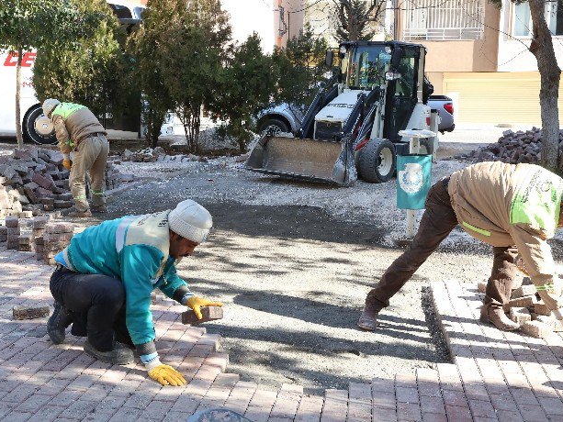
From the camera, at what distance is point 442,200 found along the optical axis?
5.19 meters

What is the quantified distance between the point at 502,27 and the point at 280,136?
18339 millimetres

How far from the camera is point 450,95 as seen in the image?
30.3 m

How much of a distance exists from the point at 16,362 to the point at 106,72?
12675mm

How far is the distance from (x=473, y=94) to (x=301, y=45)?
654 inches

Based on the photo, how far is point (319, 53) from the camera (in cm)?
1547

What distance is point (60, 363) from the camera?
4.40 meters

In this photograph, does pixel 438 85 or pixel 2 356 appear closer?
pixel 2 356

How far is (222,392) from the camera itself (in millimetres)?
4101

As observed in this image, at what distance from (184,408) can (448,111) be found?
2004 cm

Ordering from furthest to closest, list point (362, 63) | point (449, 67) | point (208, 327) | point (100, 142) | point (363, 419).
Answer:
1. point (449, 67)
2. point (362, 63)
3. point (100, 142)
4. point (208, 327)
5. point (363, 419)

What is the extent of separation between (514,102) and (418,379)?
2771 centimetres

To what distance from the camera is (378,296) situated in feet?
18.3

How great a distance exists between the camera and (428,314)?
5.97m

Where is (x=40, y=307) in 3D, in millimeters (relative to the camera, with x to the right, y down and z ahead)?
(-1737, 699, 5216)

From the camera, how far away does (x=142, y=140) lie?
725 inches

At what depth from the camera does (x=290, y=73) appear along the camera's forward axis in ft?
49.8

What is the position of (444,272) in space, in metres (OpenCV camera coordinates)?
(1.63, 0.62, 7.24)

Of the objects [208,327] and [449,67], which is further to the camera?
[449,67]

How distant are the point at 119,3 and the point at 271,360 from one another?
15522 mm

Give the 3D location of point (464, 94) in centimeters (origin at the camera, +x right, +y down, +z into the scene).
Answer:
(762, -484, 3035)

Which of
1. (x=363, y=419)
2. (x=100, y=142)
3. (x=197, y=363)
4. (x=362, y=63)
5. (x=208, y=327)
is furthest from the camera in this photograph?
(x=362, y=63)

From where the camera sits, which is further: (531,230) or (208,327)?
(208,327)
